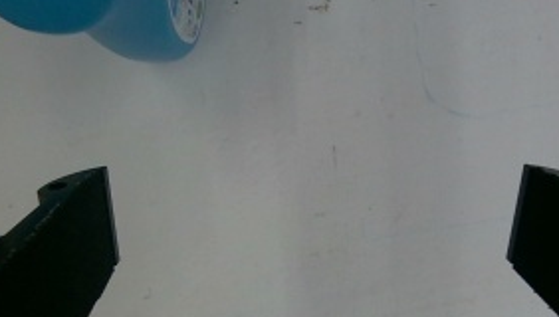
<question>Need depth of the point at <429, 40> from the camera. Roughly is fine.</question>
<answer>The camera is 28 centimeters from the point at <429, 40>.</answer>
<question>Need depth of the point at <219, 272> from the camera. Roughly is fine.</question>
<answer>The camera is 29 centimeters from the point at <219, 272>.</answer>
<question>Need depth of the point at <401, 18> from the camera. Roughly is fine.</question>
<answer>The camera is 28 centimeters from the point at <401, 18>.</answer>
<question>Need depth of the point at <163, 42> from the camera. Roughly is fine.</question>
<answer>The camera is 21 centimeters from the point at <163, 42>.</answer>
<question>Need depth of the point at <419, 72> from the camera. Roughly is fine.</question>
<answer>The camera is 28 centimeters from the point at <419, 72>.</answer>
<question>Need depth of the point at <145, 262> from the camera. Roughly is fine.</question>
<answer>The camera is 29 centimeters from the point at <145, 262>.</answer>
